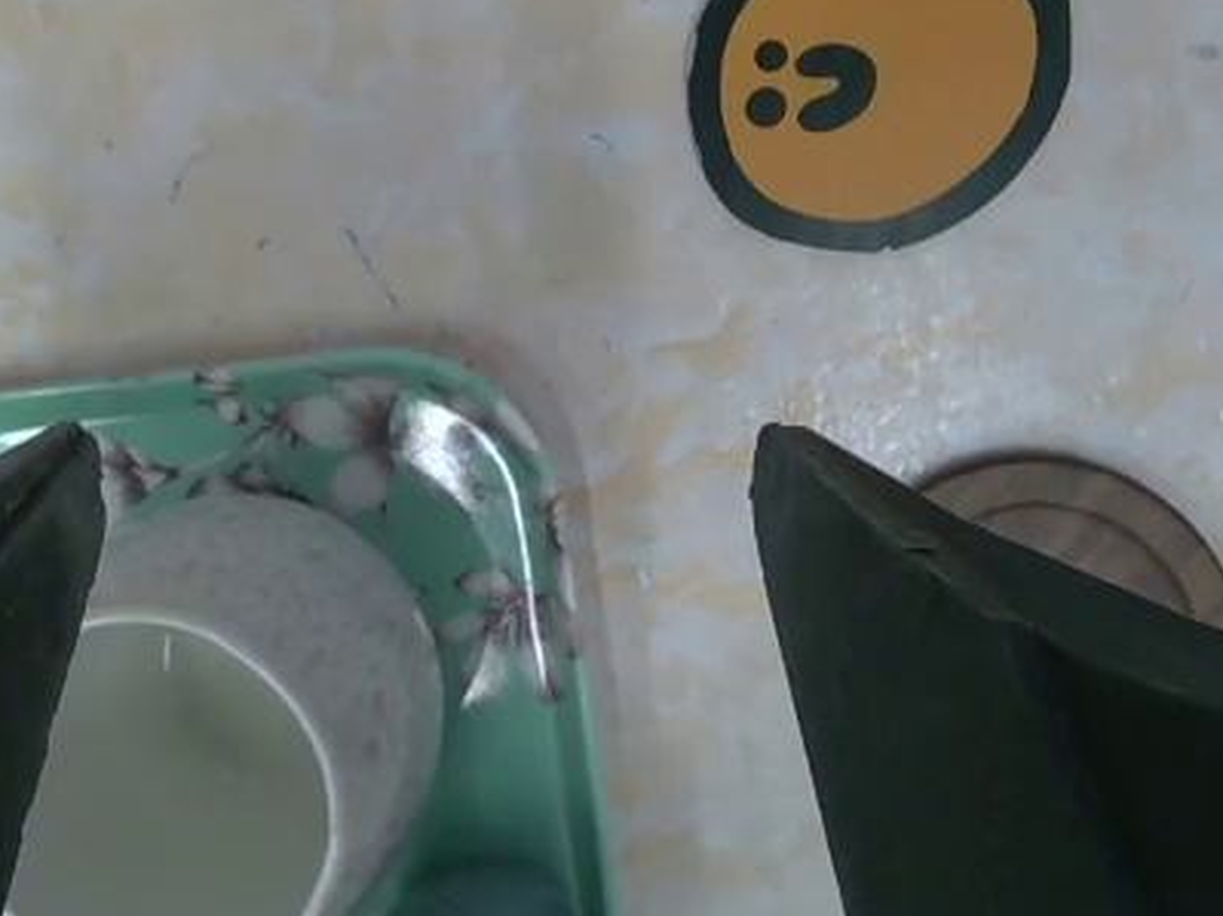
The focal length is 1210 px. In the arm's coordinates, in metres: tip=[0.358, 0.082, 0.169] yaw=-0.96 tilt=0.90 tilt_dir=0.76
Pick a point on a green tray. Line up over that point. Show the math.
Green tray: pixel (393, 439)
Spot straight below the gripper: (547, 380)
Gap right in the picture ≈ -0.038 m
Gap up in the picture ≈ -0.015 m
Picture right, in the arm's axes = (cos(yaw), sin(yaw)) = (cos(-0.96), sin(-0.96)) = (0.574, -0.819)
Picture up, in the arm's axes = (-sin(yaw), cos(yaw)) = (0.819, 0.574)
Move = gap right × picture right + gap up × picture up = -0.038 × (0.574, -0.819) + (-0.015) × (0.819, 0.574) = (-0.034, 0.023) m
Target = tip + move = (0.358, 0.082) + (-0.034, 0.023) = (0.324, 0.105) m
Length of the move = √((-0.034)² + 0.023²) = 0.041 m
Lined up before the move (within 0.02 m)? 0.041 ≥ 0.02, so no
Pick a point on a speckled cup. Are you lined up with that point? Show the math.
Speckled cup: pixel (298, 623)
Spot straight below the gripper: (547, 380)
Gap right in the picture ≈ -0.041 m
Gap up in the picture ≈ -0.042 m
Picture right, in the arm's axes = (cos(yaw), sin(yaw)) = (cos(-0.96), sin(-0.96)) = (0.574, -0.819)
Picture up, in the arm's axes = (-sin(yaw), cos(yaw)) = (0.819, 0.574)
Move = gap right × picture right + gap up × picture up = -0.041 × (0.574, -0.819) + (-0.042) × (0.819, 0.574) = (-0.058, 0.009) m
Target = tip + move = (0.358, 0.082) + (-0.058, 0.009) = (0.300, 0.091) m
Length of the move = √((-0.058)² + 0.009²) = 0.059 m
Lined up (within 0.02 m)? 0.059 ≥ 0.02, so no
